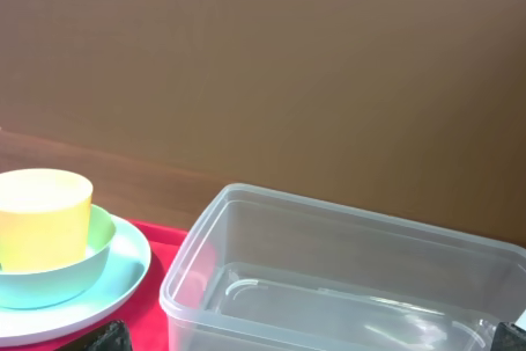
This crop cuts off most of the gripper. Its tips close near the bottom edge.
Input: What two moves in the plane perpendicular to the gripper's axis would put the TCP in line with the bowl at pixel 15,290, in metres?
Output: The gripper should go 0.219 m to the left and 0.102 m down.
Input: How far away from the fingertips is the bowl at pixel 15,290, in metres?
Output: roughly 0.284 m
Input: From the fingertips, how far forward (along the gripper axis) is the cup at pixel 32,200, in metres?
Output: The cup at pixel 32,200 is 0.187 m ahead.
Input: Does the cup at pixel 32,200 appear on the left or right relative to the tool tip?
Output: The cup at pixel 32,200? left.
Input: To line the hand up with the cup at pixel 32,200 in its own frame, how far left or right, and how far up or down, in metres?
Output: To line the gripper up with the cup at pixel 32,200 in its own frame, it should move 0.215 m to the left and 0.047 m down.
